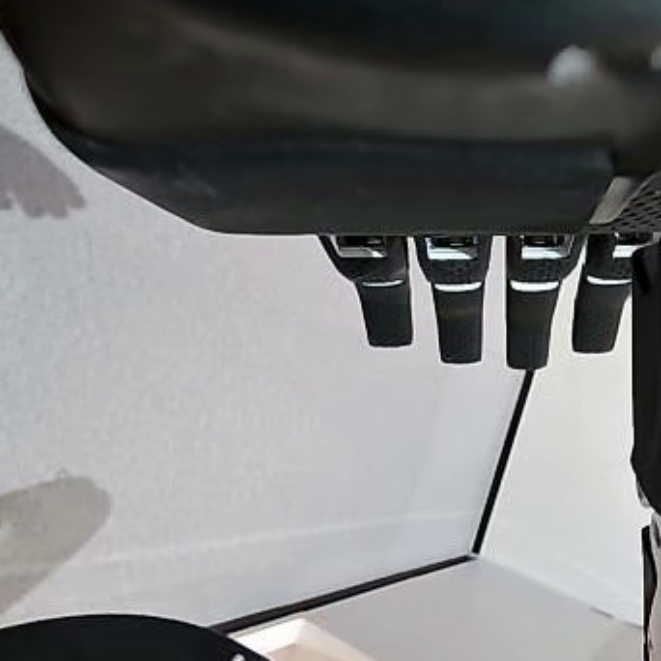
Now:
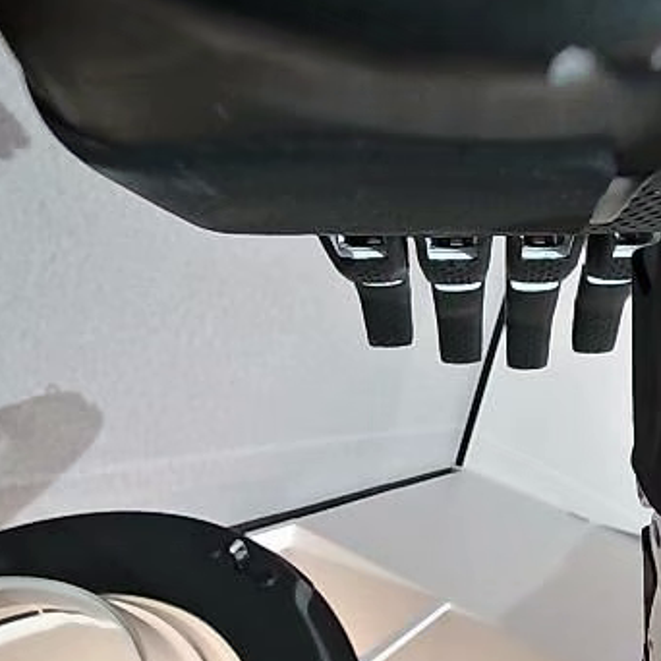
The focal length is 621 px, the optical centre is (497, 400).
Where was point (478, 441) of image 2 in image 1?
[495, 528]
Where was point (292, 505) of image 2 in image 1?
[301, 596]
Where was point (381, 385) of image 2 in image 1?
[398, 467]
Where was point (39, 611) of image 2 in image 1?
out of view
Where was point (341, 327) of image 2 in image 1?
[359, 405]
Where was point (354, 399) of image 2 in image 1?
[371, 484]
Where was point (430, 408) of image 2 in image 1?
[447, 494]
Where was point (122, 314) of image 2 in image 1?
[141, 397]
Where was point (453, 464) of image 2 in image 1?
[469, 552]
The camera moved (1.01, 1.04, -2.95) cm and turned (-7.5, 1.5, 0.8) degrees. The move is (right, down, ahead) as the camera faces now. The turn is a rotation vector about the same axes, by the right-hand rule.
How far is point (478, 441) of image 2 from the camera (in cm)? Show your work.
In image 1: (495, 528)
Lens distortion: small
Without the rotation = (495, 528) rotated by (7.5, -1.5, -0.8) degrees = (480, 445)
Parallax in y = 445 - 441 = 4 px, too small to triangulate
Depth ≈ 184.0 cm
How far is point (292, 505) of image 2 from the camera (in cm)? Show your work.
In image 1: (301, 596)
Lens distortion: small
Without the rotation = (301, 596) rotated by (7.5, -1.5, -0.8) degrees = (292, 514)
Parallax in y = 514 - 505 = 9 px, too small to triangulate
Depth ≈ 116.2 cm
